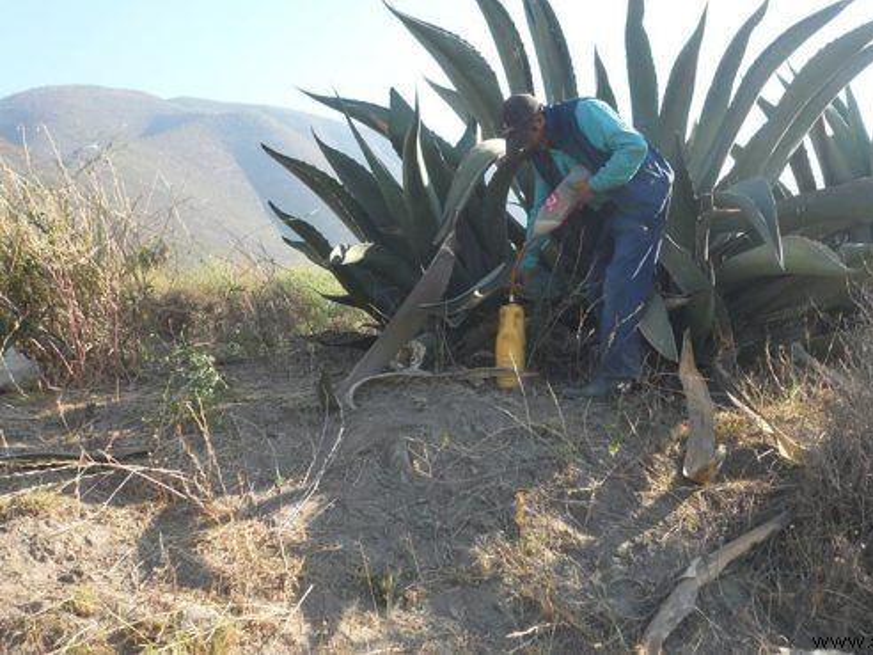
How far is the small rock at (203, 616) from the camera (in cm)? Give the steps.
Endpoints: (181, 615), (220, 618)
Physical size ≈ 9.5 cm
Size in the image = √((220 - 181)² + (618 - 615)²) = 39 px
Focal length ≈ 1010 px
Depth = focal length × physical size / size in the image = 1010 × 9.5 / 39 = 246.0 cm
